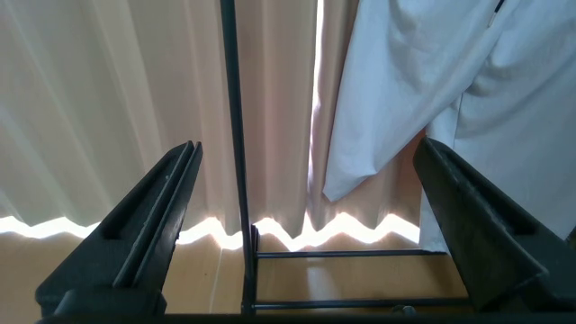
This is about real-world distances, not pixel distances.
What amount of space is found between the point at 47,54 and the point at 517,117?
94.1cm

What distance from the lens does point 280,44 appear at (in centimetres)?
66.3

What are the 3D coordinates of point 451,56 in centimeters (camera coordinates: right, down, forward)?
(28.9, -17.9, 49.7)

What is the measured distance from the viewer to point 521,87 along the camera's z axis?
1.463 feet

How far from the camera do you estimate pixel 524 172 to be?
1.616 ft

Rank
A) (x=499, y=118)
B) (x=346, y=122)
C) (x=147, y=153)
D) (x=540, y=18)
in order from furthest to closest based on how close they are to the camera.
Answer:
(x=147, y=153) > (x=346, y=122) > (x=499, y=118) > (x=540, y=18)

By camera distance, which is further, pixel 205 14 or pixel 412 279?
pixel 412 279

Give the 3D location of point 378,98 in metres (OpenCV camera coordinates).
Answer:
(0.205, -0.134, 0.627)

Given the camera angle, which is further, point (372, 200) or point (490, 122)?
point (372, 200)

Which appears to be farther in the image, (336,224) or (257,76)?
(336,224)

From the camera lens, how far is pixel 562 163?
44.7 centimetres

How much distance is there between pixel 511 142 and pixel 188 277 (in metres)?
0.872

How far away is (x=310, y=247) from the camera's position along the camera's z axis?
95.5 centimetres

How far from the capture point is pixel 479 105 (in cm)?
50.9

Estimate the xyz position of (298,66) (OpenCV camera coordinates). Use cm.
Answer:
(3.6, -21.6, 66.7)

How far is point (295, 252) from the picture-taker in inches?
36.83

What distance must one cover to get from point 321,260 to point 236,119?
57.7 centimetres

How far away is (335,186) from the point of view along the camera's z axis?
2.466ft

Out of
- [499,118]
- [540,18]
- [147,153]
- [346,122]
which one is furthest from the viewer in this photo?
[147,153]

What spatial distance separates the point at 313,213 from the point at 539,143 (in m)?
0.602

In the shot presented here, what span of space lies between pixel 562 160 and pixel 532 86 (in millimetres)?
126

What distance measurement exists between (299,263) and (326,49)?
2.056 feet

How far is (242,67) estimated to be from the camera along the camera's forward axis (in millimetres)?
693
